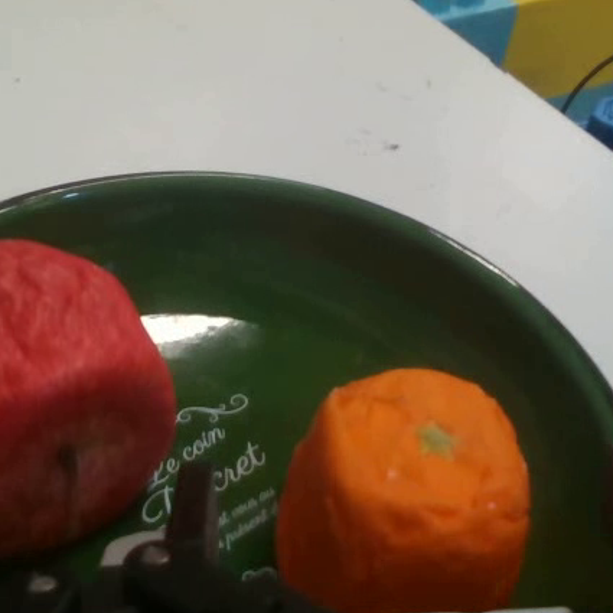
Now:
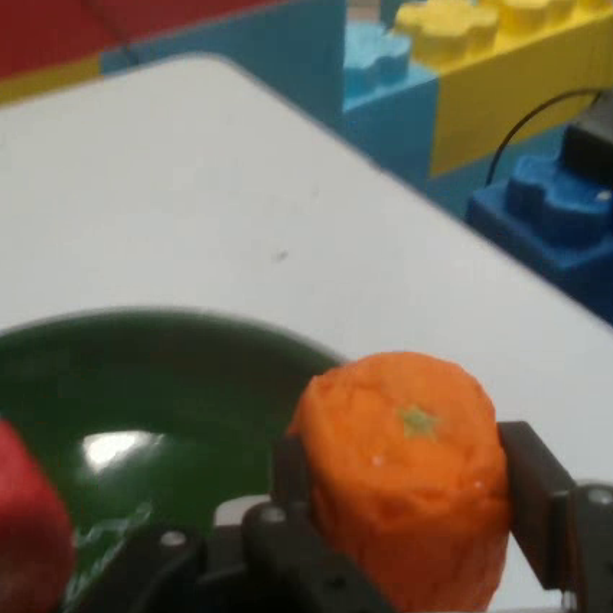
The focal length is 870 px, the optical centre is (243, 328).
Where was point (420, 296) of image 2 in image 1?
[552, 205]
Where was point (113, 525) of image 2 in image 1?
[204, 410]
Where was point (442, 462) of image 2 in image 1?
moved
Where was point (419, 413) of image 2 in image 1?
moved
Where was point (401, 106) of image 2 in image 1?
[474, 31]
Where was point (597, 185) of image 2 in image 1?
out of view
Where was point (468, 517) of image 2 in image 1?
moved
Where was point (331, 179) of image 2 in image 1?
[448, 69]
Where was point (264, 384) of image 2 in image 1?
[388, 275]
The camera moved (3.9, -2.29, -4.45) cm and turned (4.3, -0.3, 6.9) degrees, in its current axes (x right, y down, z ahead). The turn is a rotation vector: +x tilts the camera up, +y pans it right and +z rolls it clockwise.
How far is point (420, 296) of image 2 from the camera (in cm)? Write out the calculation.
Match in image 1: (552, 205)
Lens distortion: small
Corrected for the turn = (552, 205) rotated by (-4.3, 0.3, -6.9) degrees = (541, 235)
Parallax in x = 541 - 420 = 121 px
Pixels from centre = 541 - 243 = 298 px
Depth = (focal length * move right - pixels from centre * move ahead) / parallax = (870 * 3.9 - 298 * (-4.45)) / 121 = (3393 - (-1326.1)) / 121 = 4719.1 / 121 = 39.0 cm
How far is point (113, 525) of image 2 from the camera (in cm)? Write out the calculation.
Match in image 1: (204, 410)
Lens distortion: small
Corrected for the turn = (204, 410) rotated by (-4.3, 0.3, -6.9) degrees = (222, 480)
Parallax in x = 222 - 113 = 109 px
Pixels from centre = 222 - 243 = -21 px
Depth = (focal length * move right - pixels from centre * move ahead) / parallax = (870 * 3.9 - (-21) * (-4.45)) / 109 = (3393 - 93.45) / 109 = 3299.55 / 109 = 30.3 cm
